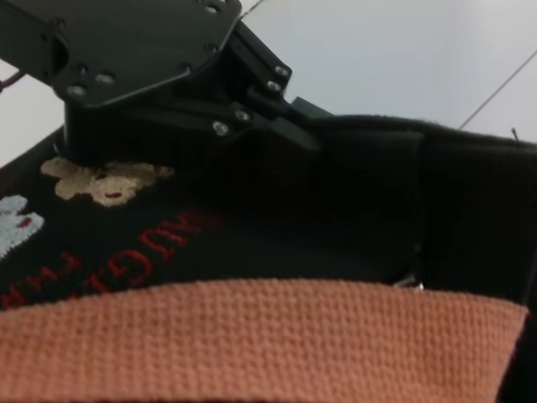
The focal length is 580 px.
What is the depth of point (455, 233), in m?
0.146
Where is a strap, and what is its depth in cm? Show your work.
Position in the image: (231, 343)
Endpoints: (232, 401), (236, 280)
Size in the image = sqrt((236 - 232)**2 + (401 - 280)**2) = 121 px
Physical size ~ 2.2 cm
Depth = focal length * physical size / size in the image = 580 * 2.2 / 121 = 10.5 cm
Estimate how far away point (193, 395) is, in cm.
9.4
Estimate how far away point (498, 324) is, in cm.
12.3
